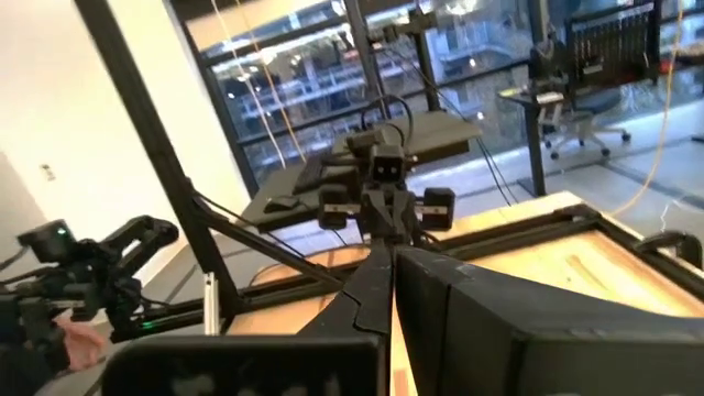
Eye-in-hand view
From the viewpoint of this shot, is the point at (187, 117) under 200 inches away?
yes
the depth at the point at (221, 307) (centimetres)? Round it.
It's 72 centimetres away.
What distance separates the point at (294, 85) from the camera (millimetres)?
It's roughly 3465 millimetres from the lens.
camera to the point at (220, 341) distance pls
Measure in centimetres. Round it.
About 4 centimetres.
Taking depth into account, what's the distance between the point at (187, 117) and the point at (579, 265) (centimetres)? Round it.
Around 346 centimetres, point to point.
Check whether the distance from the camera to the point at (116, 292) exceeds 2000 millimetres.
no
